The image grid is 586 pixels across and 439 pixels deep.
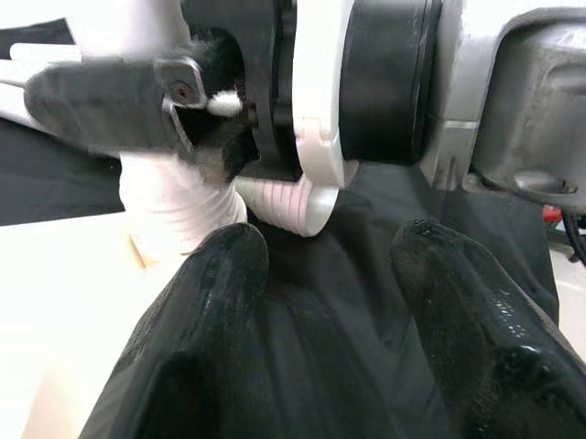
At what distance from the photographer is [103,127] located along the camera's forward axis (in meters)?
0.088

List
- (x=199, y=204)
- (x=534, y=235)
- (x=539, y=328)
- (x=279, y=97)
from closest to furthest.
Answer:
(x=539, y=328), (x=279, y=97), (x=199, y=204), (x=534, y=235)

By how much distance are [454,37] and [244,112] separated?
0.150 feet

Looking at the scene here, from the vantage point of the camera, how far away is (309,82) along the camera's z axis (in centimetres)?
7.7

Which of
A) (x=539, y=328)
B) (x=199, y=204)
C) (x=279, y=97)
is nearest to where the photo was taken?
(x=539, y=328)

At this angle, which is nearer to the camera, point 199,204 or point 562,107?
point 562,107

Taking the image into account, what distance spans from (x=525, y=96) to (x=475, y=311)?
0.042 metres

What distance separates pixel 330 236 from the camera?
219 millimetres

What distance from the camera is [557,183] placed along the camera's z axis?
0.074m

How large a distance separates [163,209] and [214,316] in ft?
0.270

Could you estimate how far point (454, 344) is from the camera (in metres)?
0.067

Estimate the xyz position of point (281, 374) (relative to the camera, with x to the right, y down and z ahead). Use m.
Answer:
(-0.006, 0.071, 0.167)

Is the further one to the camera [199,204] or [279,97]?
[199,204]

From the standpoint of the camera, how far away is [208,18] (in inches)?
3.11

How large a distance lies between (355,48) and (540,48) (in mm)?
33

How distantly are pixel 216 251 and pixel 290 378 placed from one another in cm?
11.2

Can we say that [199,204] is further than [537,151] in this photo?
Yes

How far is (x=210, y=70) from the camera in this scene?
0.075 metres

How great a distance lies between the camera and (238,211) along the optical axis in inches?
6.34

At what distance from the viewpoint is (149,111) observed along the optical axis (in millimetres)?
81

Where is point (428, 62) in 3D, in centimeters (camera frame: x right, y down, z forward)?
(2.7, -3.2, 7.6)

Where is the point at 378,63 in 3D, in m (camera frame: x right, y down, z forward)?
(0.017, -0.031, 0.076)

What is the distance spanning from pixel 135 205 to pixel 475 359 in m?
0.118
